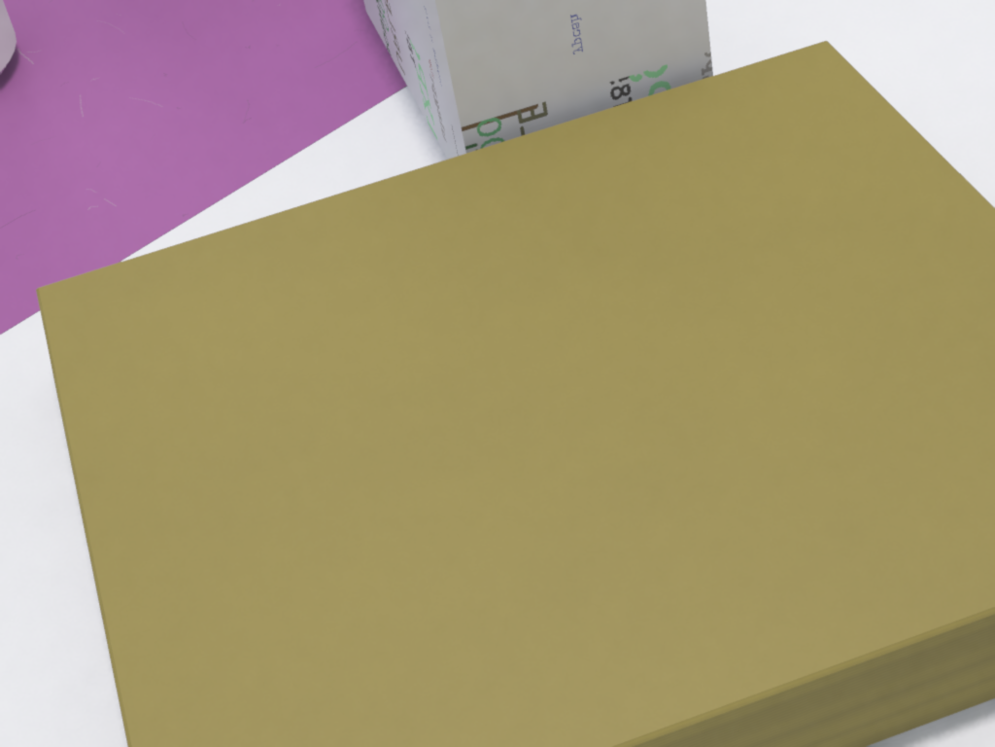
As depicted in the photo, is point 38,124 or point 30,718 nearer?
point 30,718

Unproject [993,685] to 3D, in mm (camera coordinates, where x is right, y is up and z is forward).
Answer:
(89, -56, 326)

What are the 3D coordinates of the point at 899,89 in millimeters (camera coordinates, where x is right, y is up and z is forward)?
(107, 75, 484)

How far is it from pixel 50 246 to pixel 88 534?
0.149 metres

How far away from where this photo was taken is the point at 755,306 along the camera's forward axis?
0.386 metres

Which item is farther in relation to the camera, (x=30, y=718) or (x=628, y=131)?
(x=628, y=131)

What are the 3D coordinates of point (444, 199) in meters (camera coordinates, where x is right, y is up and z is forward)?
(-0.013, 0.041, 0.435)

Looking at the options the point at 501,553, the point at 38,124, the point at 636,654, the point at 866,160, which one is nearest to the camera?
the point at 636,654

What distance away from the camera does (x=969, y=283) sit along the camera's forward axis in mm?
381

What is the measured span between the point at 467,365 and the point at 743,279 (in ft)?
0.206

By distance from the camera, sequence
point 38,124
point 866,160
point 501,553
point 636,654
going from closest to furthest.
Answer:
1. point 636,654
2. point 501,553
3. point 866,160
4. point 38,124

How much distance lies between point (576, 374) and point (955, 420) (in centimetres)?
7.7

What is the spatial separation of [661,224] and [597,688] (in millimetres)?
135

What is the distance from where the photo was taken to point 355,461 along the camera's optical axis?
369mm

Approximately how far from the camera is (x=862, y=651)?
31.1 cm

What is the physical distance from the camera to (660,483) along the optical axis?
35.0 centimetres

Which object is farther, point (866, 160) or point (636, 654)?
point (866, 160)

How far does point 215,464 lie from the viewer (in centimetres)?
37.5

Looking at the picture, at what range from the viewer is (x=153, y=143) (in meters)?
0.525

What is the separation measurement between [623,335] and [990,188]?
117 mm

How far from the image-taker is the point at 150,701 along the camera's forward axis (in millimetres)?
328

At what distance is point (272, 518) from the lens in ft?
1.181

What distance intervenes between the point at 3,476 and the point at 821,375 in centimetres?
18.9
